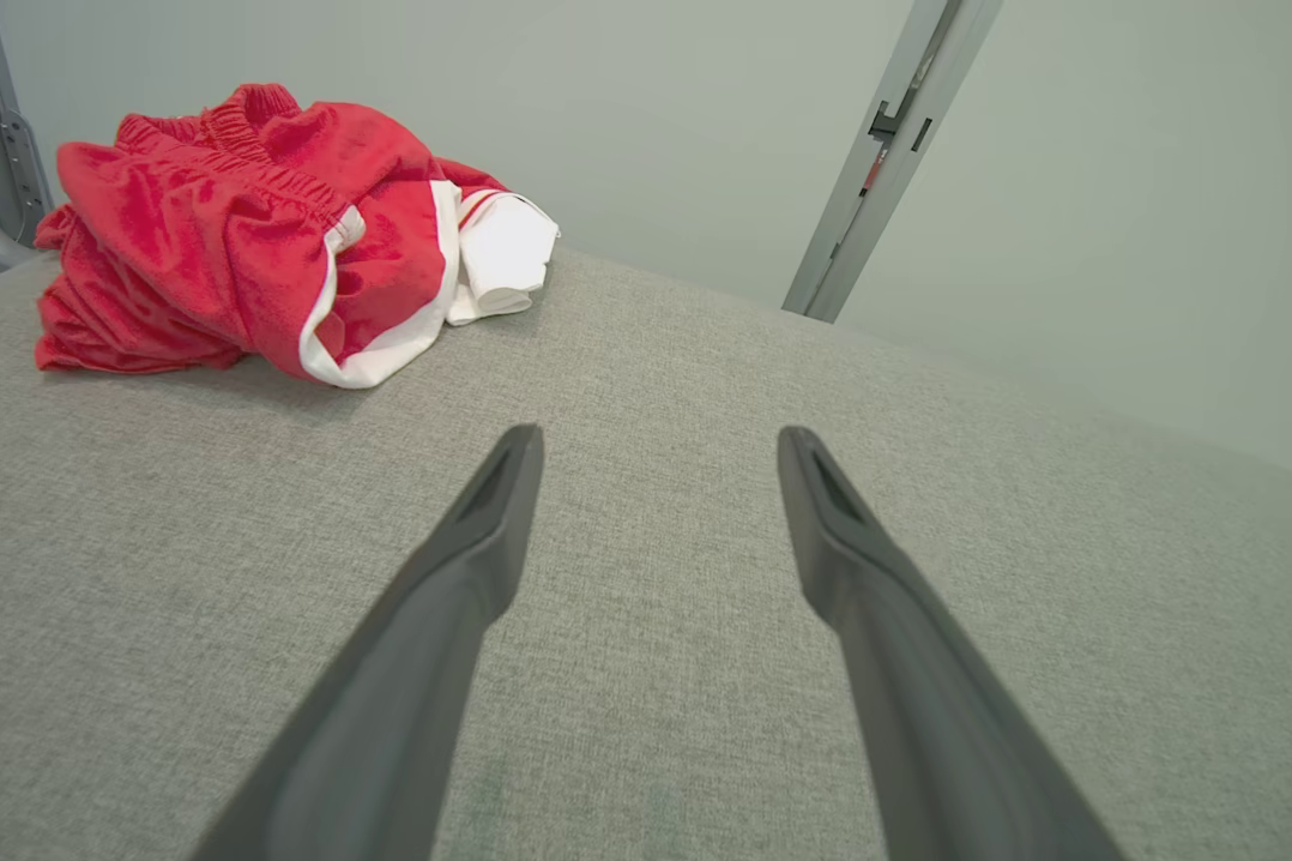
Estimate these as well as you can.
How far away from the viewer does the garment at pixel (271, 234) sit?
Approx. 21.4 cm.
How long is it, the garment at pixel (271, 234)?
Approx. 27.8 cm.
